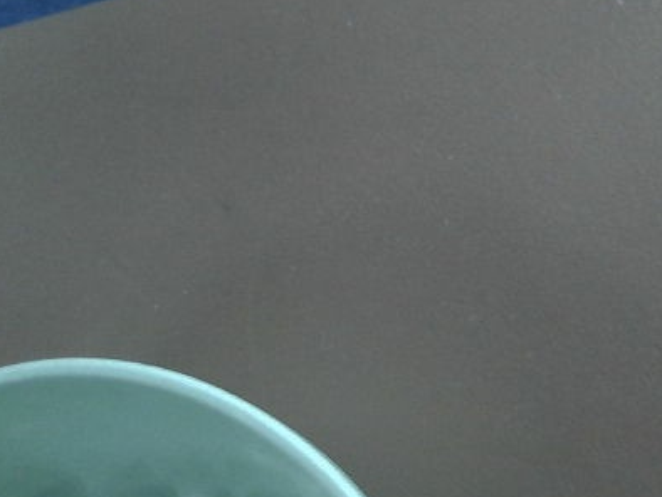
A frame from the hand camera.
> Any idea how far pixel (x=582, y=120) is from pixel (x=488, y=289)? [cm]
4.5 centimeters.
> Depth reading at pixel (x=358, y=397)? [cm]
18.3 centimeters.
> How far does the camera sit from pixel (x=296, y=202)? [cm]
19.4 centimeters.
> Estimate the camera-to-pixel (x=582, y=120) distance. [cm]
18.1 centimeters.
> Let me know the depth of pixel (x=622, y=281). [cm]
17.4 centimeters.
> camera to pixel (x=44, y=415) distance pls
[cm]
17.7 centimeters.
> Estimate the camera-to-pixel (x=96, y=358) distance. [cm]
20.0 centimeters.
